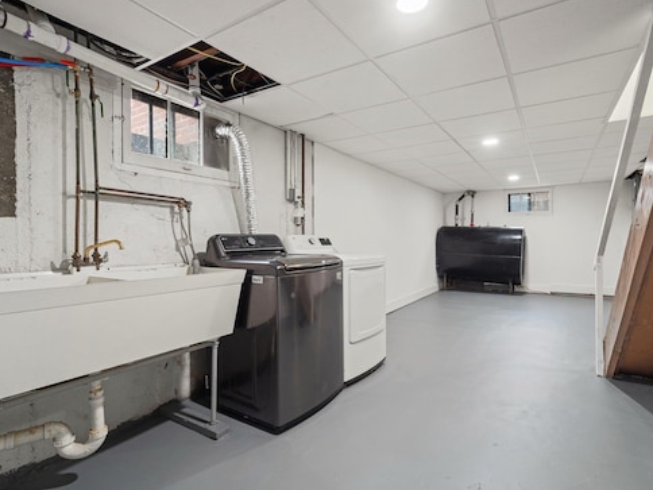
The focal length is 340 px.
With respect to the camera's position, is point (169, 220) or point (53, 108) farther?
point (169, 220)

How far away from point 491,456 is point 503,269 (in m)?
5.32

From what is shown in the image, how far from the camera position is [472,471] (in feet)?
5.35

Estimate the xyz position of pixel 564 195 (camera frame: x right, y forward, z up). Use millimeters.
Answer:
(4622, 6424, 972)

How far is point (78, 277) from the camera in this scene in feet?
5.86

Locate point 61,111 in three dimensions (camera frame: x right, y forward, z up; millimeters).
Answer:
(-1413, 1828, 714)

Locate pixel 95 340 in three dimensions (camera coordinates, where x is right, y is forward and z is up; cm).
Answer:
(-94, 141, -39)

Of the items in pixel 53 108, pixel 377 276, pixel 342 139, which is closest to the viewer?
pixel 53 108

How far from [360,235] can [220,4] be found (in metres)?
3.25

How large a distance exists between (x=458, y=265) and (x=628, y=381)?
4255 millimetres

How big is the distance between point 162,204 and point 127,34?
3.23 feet

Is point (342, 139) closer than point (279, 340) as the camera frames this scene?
No

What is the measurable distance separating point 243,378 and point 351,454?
80 centimetres

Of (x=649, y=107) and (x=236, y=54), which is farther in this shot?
(x=649, y=107)

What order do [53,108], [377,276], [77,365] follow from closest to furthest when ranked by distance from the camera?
[77,365] → [53,108] → [377,276]

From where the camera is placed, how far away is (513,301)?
5803 millimetres

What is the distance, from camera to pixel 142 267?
6.94ft

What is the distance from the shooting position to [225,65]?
2289 mm

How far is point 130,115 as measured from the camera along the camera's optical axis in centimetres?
211

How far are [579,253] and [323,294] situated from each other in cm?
634

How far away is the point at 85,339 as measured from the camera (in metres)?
1.38

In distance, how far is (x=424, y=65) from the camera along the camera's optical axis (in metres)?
2.00

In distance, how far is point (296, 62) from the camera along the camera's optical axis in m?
1.98
